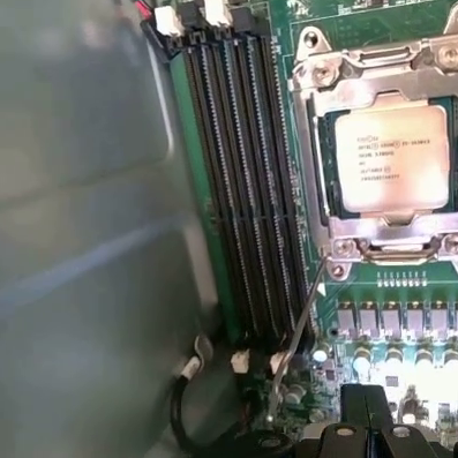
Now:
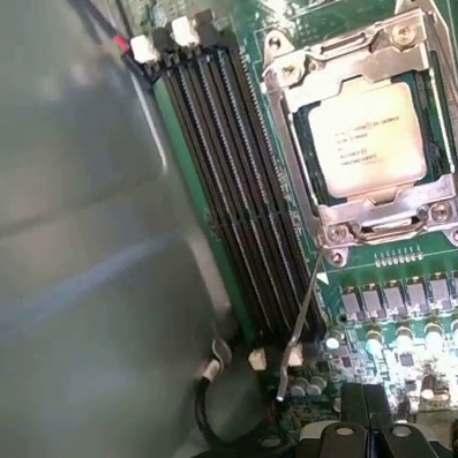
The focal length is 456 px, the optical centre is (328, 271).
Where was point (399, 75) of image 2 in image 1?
[438, 98]
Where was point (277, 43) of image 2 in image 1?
[313, 40]
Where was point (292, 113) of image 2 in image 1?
[317, 117]
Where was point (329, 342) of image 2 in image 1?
[317, 353]
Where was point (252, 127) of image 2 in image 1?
[271, 123]
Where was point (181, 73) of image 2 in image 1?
[204, 52]
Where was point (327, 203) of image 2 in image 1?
[338, 215]
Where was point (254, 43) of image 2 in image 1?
[288, 35]
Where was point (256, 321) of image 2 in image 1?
[244, 322]
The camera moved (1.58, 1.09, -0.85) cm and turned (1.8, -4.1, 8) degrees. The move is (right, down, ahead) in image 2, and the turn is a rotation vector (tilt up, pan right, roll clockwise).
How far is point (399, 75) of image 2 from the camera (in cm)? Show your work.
Match in image 1: (438, 98)
Lens distortion: small
Without the rotation = (438, 98) rotated by (-1.8, 4.1, -8) degrees = (447, 95)
Shift in x = 447 - 399 = 48 px
Pixels from centre = 447 - 328 = 119 px
Depth = (focal length · move right - pixels from centre · move ahead) / shift = (456 · 1.58 - 119 · (-0.85)) / 48 = (720.48 - (-101.15)) / 48 = 821.63 / 48 = 17.1 cm
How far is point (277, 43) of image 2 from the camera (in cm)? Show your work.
Match in image 1: (313, 40)
Lens distortion: small
Without the rotation = (313, 40) rotated by (-1.8, 4.1, -8) degrees = (315, 60)
Shift in x = 315 - 277 = 38 px
Pixels from centre = 315 - 328 = -13 px
Depth = (focal length · move right - pixels from centre · move ahead) / shift = (456 · 1.58 - (-13) · (-0.85)) / 38 = (720.48 - 11.05) / 38 = 709.43 / 38 = 18.7 cm
